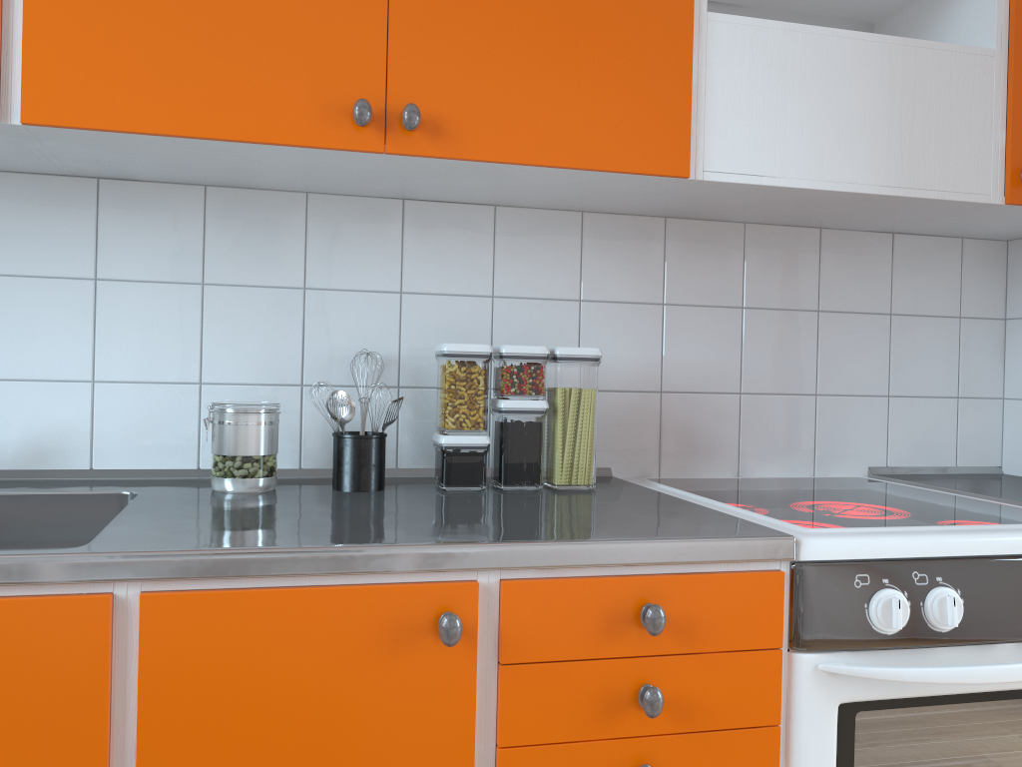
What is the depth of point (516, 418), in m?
1.581
